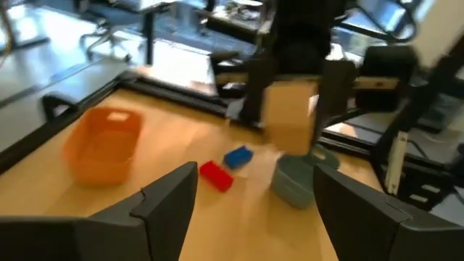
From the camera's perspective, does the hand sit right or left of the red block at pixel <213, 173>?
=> right
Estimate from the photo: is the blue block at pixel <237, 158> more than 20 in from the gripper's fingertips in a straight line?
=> nope
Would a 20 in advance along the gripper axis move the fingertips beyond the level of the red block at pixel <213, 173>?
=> yep
